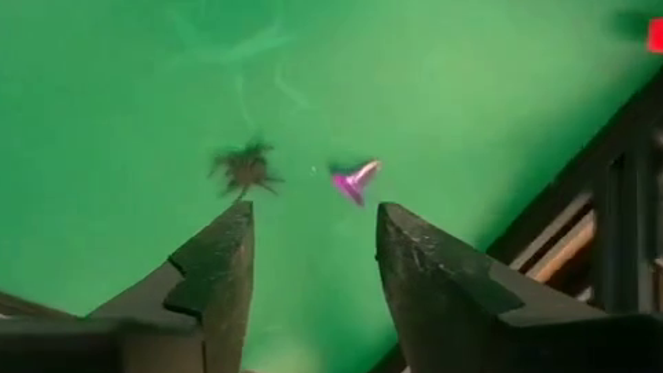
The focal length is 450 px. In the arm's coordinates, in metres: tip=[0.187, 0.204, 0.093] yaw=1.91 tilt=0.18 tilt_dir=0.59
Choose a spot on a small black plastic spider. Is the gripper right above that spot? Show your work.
Small black plastic spider: pixel (245, 163)
Spot straight below the gripper: (301, 83)
Offset right in the picture ≈ -0.026 m
Offset up in the picture ≈ -0.037 m
Picture right, in the arm's axes = (cos(yaw), sin(yaw)) = (cos(1.91), sin(1.91)) = (-0.333, 0.943)
Picture up, in the arm's axes = (-sin(yaw), cos(yaw)) = (-0.943, -0.333)
Move = offset right × picture right + offset up × picture up = -0.026 × (-0.333, 0.943) + (-0.037) × (-0.943, -0.333) = (0.044, -0.012) m
Goal = tip + move = (0.187, 0.204) + (0.044, -0.012) = (0.231, 0.192) m
Length of the move = √(0.044² + (-0.012)²) = 0.046 m
Lined up (within 0.02 m)? 0.046 ≥ 0.02, so no
